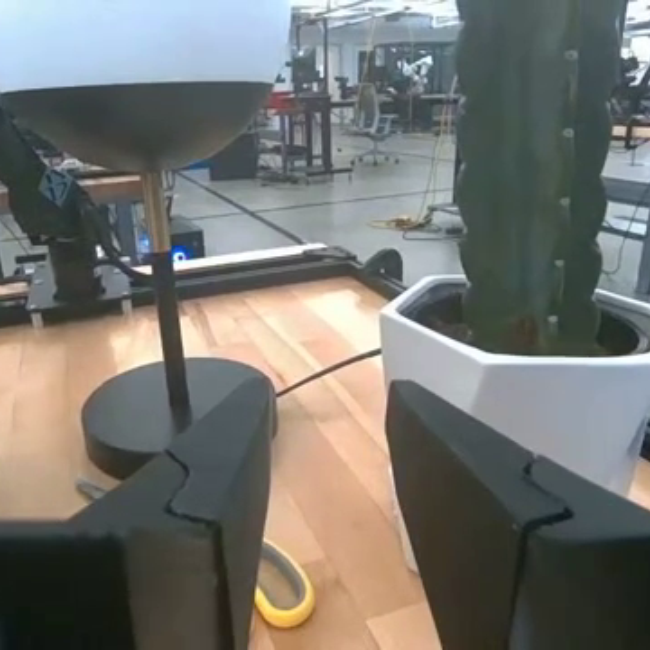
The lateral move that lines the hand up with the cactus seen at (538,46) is 9.9cm right.
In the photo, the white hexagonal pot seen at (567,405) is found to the right of the gripper.
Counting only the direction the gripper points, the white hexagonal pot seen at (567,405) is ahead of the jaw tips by 12.7cm.
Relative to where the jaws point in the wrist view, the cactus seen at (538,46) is 8.0cm up.
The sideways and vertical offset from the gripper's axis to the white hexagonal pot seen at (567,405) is 11.6cm right and 6.5cm down.
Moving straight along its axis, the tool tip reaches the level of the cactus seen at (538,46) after 17.1cm.
